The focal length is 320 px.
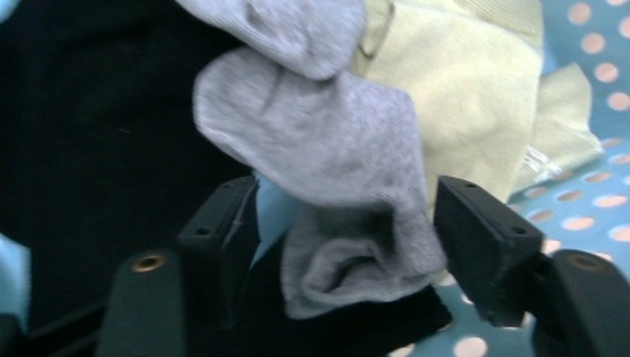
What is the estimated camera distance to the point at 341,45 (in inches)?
4.88

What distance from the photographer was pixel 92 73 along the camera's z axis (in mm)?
121

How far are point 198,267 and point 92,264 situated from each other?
0.288 ft

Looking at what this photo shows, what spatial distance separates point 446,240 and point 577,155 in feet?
0.296

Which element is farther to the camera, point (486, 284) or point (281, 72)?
point (281, 72)

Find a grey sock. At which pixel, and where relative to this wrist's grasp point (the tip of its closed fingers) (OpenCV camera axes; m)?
(327, 140), offset (-0.006, -0.020, -0.009)

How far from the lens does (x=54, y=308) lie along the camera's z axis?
12.6cm

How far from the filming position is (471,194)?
0.283ft

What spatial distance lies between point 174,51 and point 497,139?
0.137m

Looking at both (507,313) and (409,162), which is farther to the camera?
(409,162)

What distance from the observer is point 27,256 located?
0.129 metres

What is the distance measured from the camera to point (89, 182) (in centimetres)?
12.5

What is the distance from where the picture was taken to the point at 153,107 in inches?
4.95

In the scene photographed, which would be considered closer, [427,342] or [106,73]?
[427,342]

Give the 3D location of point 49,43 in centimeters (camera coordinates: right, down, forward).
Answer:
(-10.0, -5.1, 12.1)

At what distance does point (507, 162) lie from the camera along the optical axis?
0.135m

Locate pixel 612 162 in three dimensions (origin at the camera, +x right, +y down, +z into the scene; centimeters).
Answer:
(12.3, -0.7, 13.3)

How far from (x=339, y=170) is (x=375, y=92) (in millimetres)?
32
